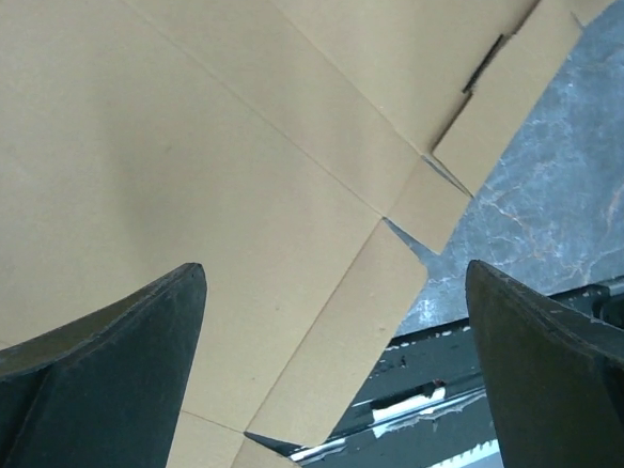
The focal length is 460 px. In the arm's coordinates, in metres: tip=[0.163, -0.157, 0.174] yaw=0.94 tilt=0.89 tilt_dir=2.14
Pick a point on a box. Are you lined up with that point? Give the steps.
Box: at (207, 112)
Spot straight below the gripper: (231, 227)
Offset right in the picture: about -0.014 m
Offset up in the picture: about 0.074 m
Picture right, in the arm's axes = (cos(yaw), sin(yaw)) = (cos(0.94), sin(0.94)) = (0.590, 0.808)
Picture up, in the arm's axes = (-sin(yaw), cos(yaw)) = (-0.808, 0.590)
Move = offset right * picture right + offset up * picture up = -0.014 * (0.590, 0.808) + 0.074 * (-0.808, 0.590) = (-0.068, 0.032) m
Goal = tip + move = (0.163, -0.157) + (-0.068, 0.032) = (0.095, -0.125) m
Distance to move = sqrt((-0.068)^2 + 0.032^2) = 0.075 m
Lined up (within 0.02 m)? 0.075 >= 0.02, so no
